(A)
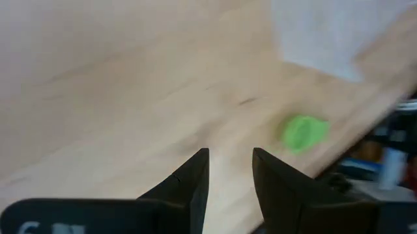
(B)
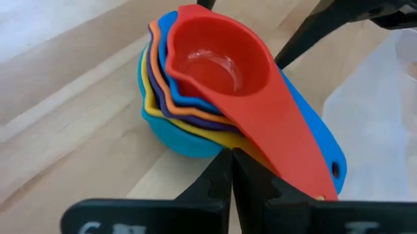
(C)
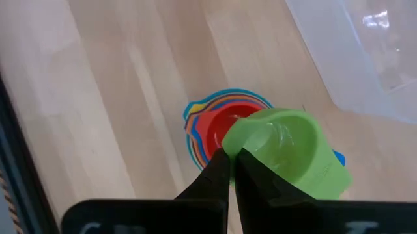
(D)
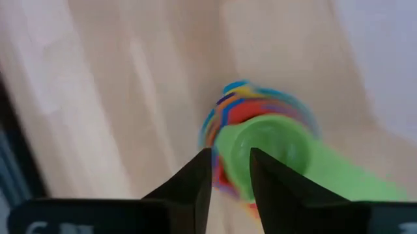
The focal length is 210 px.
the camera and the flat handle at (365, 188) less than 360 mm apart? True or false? true
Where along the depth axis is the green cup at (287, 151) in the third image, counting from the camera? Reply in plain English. Somewhere near 129 mm.
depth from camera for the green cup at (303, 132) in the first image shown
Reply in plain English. Roughly 322 mm from the viewpoint.
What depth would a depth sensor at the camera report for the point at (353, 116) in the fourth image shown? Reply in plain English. The camera is 186 mm from the point at (353, 116) in the fourth image shown.
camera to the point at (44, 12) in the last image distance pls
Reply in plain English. I'd say 204 mm.
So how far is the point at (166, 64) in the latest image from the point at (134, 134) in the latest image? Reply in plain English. Somewhere around 77 mm.
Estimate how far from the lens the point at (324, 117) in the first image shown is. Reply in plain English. Around 388 mm.
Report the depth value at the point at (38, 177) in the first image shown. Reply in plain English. I'd estimate 152 mm.
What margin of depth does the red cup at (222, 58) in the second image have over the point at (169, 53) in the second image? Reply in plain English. The gap is 33 mm.
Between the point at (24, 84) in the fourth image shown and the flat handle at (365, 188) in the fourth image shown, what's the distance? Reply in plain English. Just about 351 mm.
